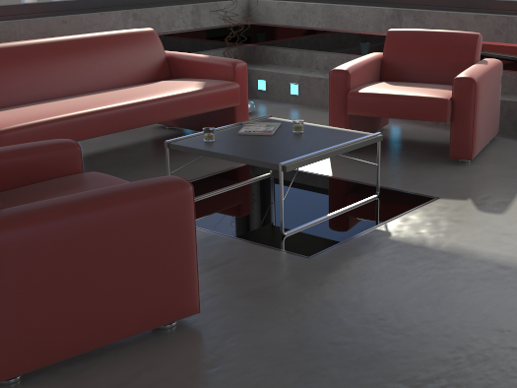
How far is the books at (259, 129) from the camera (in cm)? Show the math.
Edge pixels: (240, 128), (278, 128)
Physical span ≈ 25.4 cm
Span in the image = 278 - 240 = 38 px
Focal length ≈ 870 px
Depth = focal length * physical span / span in the image = 870 * 25.4 / 38 = 581.5 cm
